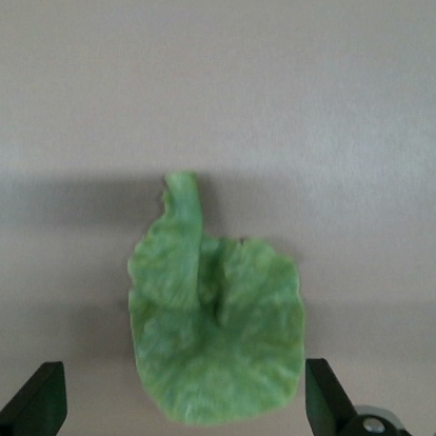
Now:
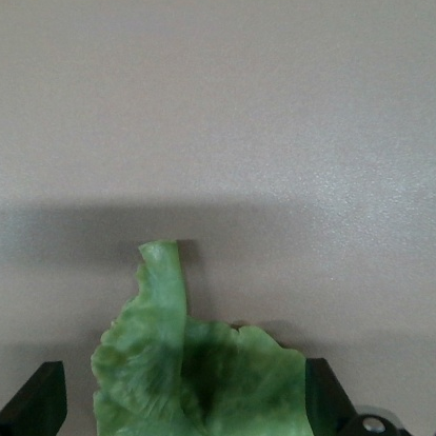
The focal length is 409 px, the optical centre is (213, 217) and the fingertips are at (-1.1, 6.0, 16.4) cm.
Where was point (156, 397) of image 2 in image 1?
[178, 292]
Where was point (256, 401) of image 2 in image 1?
[256, 297]
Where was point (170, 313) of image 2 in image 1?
[189, 228]
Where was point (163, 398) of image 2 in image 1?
[184, 293]
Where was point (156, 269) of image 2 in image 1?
[178, 193]
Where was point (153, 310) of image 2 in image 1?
[176, 225]
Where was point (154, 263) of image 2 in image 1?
[177, 189]
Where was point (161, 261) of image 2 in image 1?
[183, 188]
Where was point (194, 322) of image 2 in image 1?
[207, 237]
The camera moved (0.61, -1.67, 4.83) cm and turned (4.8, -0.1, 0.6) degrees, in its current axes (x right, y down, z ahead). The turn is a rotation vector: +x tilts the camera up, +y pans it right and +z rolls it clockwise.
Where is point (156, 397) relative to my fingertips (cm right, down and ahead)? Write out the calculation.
In image 1: (178, 292)
Lens distortion: small
With the camera's turn undone = (178, 292) rotated by (-4.8, 0.1, -0.6) degrees = (179, 328)
Parallax in y = 328 − 397 = -69 px
Pixels from centre = 328 − 217 = 111 px
Depth = (focal length × move down − pixels from centre × move ahead) ÷ parallax = (409 × (-1.67) − 111 × 4.83) ÷ (-69) = (-683.03 − 536.13) ÷ (-69) = -1219.16 ÷ (-69) = 17.7 cm
Right of the camera = (x − centre x) × depth ÷ focal length = (156 − 213) × 17.7 ÷ 409 = -2.5 cm
Down from the camera = (y − centre y) × depth ÷ focal length = (397 − 217) × 17.7 ÷ 409 = 7.8 cm
From the fingertips = (right, down, depth) − fingertips = (-2.5, 7.8, 17.7) − (-1.1, 6.0, 16.4) = (-1.4, 1.8, 1.3) cm
Is that point where the fingertips would close? no
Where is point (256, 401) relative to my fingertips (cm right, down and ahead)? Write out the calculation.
In image 1: (256, 297)
Lens distortion: small
With the camera's turn undone = (256, 297) rotated by (-4.8, 0.1, -0.6) degrees = (259, 333)
Parallax in y = 333 − 401 = -68 px
Pixels from centre = 333 − 217 = 116 px
Depth = (focal length × move down − pixels from centre × move ahead) ÷ parallax = (409 × (-1.67) − 116 × 4.83) ÷ (-68) = (-683.03 − 560.28) ÷ (-68) = -1243.31 ÷ (-68) = 18.3 cm
Right of the camera = (x − centre x) × depth ÷ focal length = (256 − 213) × 18.3 ÷ 409 = 1.9 cm
Down from the camera = (y − centre y) × depth ÷ focal length = (401 − 217) × 18.3 ÷ 409 = 8.2 cm
From the fingertips = (right, down, depth) − fingertips = (1.9, 8.2, 18.3) − (-1.1, 6.0, 16.4) = (3.0, 2.2, 1.9) cm
Is that point where the fingertips would close? no
